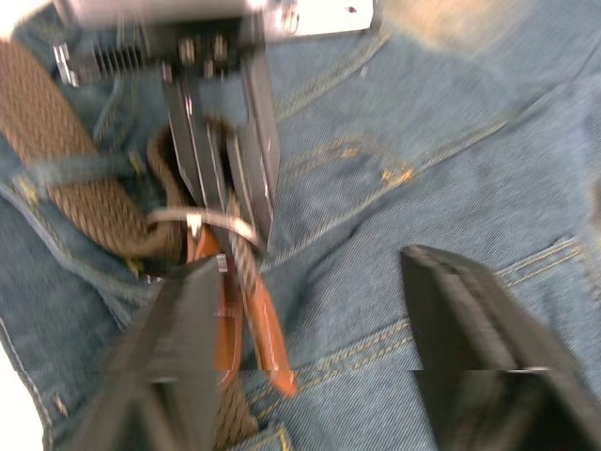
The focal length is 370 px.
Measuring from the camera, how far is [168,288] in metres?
0.076

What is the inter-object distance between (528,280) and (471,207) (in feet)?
0.164

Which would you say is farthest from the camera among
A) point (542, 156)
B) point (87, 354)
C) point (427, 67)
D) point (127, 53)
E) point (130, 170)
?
point (427, 67)

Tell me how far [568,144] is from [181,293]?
0.255m

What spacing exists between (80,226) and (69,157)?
0.039m

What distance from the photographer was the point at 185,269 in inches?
3.37

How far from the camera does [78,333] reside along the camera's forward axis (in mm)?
163

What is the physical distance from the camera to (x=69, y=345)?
0.162 m

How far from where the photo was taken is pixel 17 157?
0.601 feet

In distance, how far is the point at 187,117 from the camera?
13.5cm

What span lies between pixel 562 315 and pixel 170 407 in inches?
8.36

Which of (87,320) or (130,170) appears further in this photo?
(130,170)

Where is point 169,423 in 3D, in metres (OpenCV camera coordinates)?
(-0.022, 0.034, 0.062)

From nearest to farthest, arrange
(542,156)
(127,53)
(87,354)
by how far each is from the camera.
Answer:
(127,53) < (87,354) < (542,156)

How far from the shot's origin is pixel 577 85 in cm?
28.2

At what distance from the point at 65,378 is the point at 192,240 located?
9.1 cm

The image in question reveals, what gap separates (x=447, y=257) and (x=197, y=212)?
0.090m

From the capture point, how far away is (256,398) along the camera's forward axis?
0.161 metres

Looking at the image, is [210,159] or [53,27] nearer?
[210,159]

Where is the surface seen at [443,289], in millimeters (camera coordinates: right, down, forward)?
(28, 13, 72)

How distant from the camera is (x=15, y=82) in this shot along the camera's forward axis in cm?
19.2

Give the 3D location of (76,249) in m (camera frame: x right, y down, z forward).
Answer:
(-0.103, 0.013, 0.170)

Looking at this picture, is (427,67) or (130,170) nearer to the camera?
(130,170)
